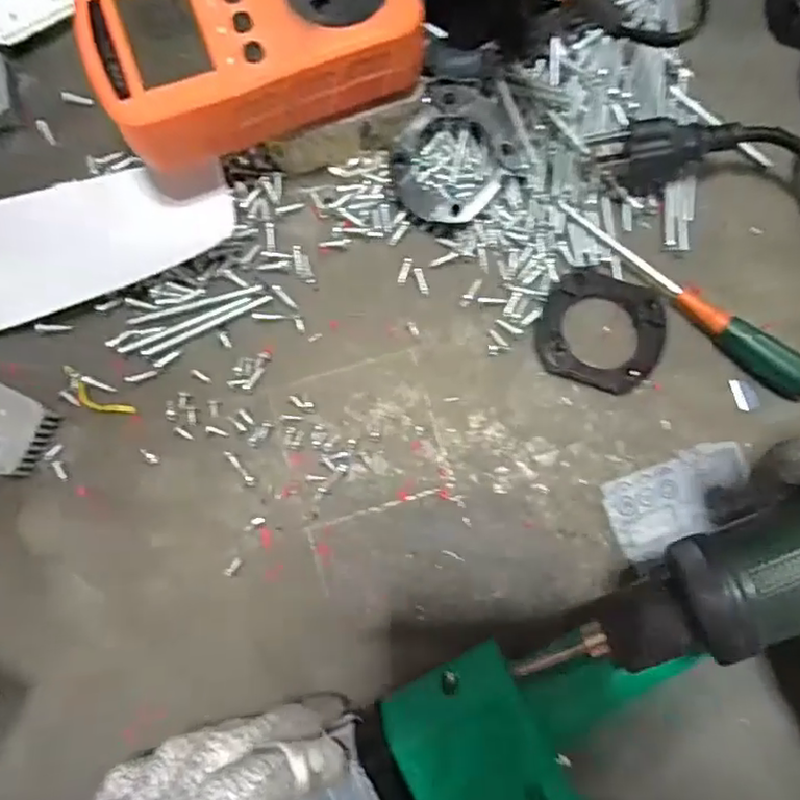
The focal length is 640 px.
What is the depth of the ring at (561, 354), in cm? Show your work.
Edges: (541, 310), (662, 353)
Actual size ≈ 5.9 cm
Size in pixels = √((662 − 541)² + (353 − 310)²) = 128 px
Depth = focal length × actual size ÷ size in pixels = 640 × 5.9 ÷ 128 = 29.5 cm
